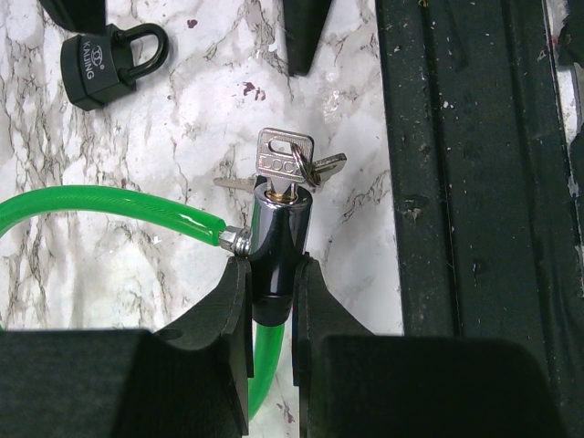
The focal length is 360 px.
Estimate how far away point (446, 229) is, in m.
0.210
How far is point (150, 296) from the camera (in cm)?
26.9
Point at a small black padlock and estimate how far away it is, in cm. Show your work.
Pixel: (100, 73)
Endpoints: (63, 80), (168, 44)
Apparent size = sqrt((168 - 63)^2 + (80 - 44)^2) = 111 px
Physical size: about 8.9 cm
Distance = focal length * physical size / apparent size = 360 * 8.9 / 111 = 28.9 cm
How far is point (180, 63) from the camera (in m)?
0.279
